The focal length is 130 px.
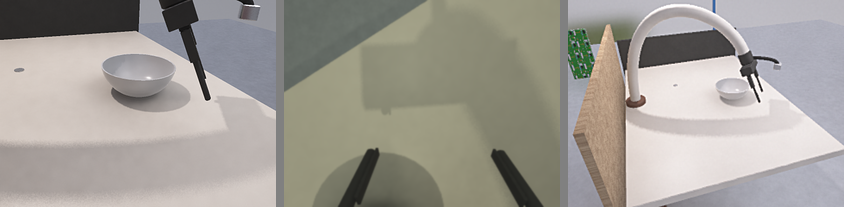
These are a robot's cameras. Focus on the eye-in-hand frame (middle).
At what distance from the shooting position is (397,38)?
168 millimetres

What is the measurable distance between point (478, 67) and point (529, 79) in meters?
0.08

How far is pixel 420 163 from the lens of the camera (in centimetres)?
17.4

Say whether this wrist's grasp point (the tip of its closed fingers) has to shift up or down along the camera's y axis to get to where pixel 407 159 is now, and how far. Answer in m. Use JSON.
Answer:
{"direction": "down", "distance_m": 0.029}

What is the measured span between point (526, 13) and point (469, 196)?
26.6 cm

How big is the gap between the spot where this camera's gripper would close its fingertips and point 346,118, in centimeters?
12.0

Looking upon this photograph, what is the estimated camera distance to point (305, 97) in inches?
6.34

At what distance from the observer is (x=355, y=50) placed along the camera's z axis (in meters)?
0.16

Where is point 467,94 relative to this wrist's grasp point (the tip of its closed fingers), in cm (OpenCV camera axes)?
(5.0, -5.8, 5.6)

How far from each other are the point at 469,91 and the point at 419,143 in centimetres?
9.7

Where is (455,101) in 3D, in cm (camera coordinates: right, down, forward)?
(4.5, -0.3, 17.6)

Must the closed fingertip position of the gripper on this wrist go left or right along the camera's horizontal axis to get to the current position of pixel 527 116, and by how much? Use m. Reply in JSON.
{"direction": "right", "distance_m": 0.138}

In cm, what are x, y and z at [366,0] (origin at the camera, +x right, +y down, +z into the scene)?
(-43.0, -79.9, 100.7)

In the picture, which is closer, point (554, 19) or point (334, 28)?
point (554, 19)

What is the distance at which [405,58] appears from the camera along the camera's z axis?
0.17 m

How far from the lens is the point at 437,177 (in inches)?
6.93

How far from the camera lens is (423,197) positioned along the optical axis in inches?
6.90

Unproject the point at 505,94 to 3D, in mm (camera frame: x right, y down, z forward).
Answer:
(116, -12, 181)

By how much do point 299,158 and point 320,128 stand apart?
45 mm

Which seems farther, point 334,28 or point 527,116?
point 334,28

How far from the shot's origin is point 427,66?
17.2 centimetres

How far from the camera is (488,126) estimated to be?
180 millimetres

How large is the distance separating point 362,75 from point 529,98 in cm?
23.1

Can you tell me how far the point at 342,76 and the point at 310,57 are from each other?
1.16 metres

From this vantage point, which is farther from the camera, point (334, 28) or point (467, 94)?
point (334, 28)
